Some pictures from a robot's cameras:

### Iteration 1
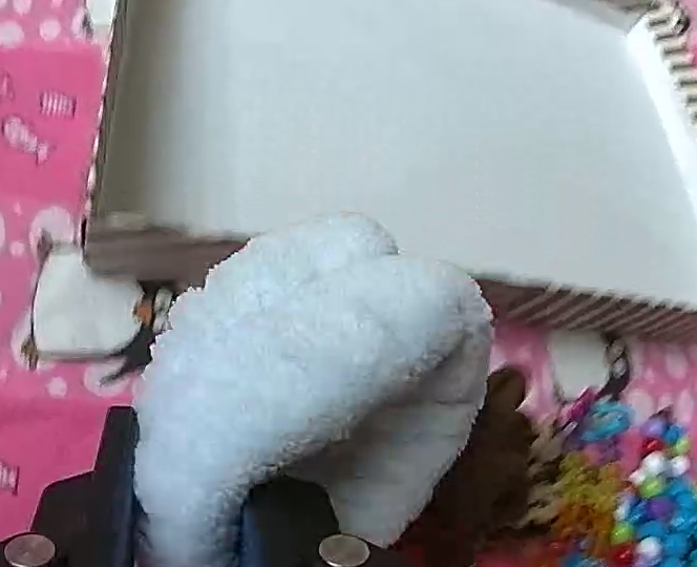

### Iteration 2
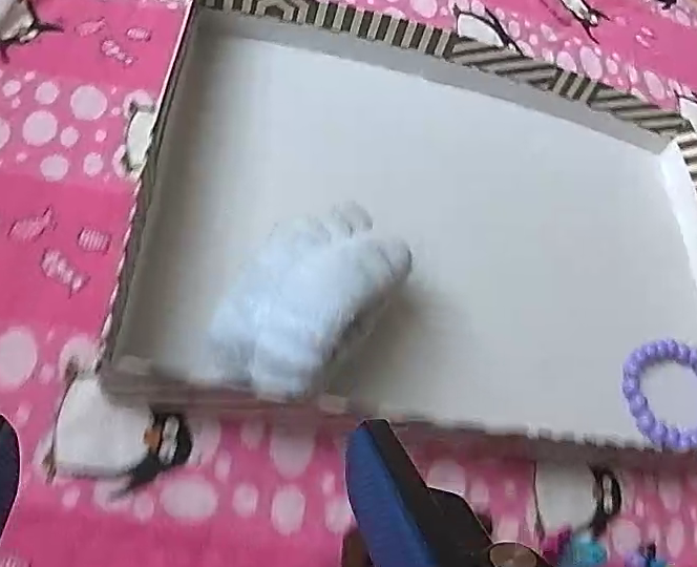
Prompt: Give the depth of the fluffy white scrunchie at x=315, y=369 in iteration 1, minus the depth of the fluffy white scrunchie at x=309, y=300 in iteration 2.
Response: -4.8 inches.

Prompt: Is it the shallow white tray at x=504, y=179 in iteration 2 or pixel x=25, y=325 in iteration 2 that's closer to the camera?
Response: Pixel x=25, y=325 in iteration 2.

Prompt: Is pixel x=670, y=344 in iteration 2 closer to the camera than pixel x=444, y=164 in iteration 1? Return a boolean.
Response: False

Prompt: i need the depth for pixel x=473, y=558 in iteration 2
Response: Approximately 3.3 inches.

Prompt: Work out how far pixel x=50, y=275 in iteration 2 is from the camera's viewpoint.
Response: Approximately 9.5 inches.

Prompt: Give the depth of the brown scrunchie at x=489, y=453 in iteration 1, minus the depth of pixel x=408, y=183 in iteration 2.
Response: -5.8 inches.

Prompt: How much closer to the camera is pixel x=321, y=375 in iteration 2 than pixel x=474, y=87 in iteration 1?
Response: 3.4 inches.

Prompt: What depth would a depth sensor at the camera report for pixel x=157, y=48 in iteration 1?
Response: Approximately 9.5 inches.

